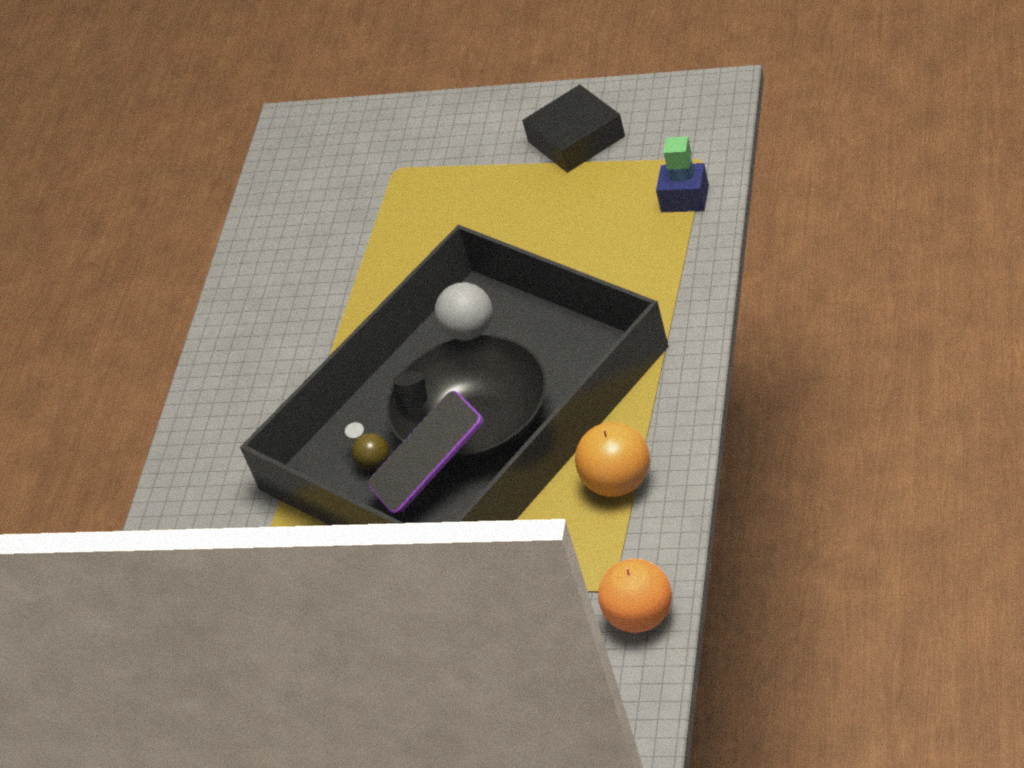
ok so the spot at (197, 662) and the bowl at (484, 384), which one is further away from the camera in this shot
the bowl at (484, 384)
Which is nearest the camera out of the block at (682, 192) and the spot at (650, 66)?
the block at (682, 192)
Between the spot at (650, 66) and the ball at (463, 311), how far is it?
1.65 metres
how far between the block at (682, 192) and the bowl at (484, 384)
0.35 metres
How far is the ball at (463, 311) from where the picture was taken?
2.59 metres
